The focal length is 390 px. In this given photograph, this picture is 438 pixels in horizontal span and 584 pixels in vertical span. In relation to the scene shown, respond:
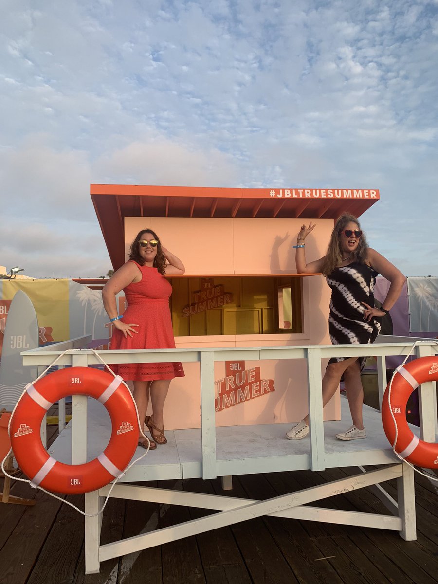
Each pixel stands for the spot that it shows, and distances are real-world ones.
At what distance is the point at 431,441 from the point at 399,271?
1.13m

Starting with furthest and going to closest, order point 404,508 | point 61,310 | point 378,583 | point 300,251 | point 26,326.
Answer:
1. point 61,310
2. point 26,326
3. point 300,251
4. point 404,508
5. point 378,583

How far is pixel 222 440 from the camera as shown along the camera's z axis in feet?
9.46

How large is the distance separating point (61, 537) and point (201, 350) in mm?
1736

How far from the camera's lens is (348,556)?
2.38 m

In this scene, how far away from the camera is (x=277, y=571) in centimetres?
225

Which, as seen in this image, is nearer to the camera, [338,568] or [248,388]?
[338,568]

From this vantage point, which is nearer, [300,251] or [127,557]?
[127,557]

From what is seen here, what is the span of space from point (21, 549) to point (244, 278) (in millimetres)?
2741

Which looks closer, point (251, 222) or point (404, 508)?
point (404, 508)

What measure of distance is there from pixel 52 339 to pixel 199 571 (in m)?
6.26

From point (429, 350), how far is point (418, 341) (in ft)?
0.36

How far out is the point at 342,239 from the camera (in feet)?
9.57

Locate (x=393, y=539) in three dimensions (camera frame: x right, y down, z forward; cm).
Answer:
(114, 162, 257)

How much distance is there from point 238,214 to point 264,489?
247 cm

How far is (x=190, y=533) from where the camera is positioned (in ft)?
7.80

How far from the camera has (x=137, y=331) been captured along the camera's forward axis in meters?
2.77

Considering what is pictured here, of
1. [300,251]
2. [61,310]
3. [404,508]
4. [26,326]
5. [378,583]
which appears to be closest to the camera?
[378,583]

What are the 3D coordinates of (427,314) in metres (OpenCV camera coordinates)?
(4.24, 0.46, 8.02)

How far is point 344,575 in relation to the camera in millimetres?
2191

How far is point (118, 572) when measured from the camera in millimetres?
2262

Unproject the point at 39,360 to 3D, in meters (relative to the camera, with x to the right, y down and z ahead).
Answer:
(-1.02, 0.39, 2.24)

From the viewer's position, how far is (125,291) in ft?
9.43
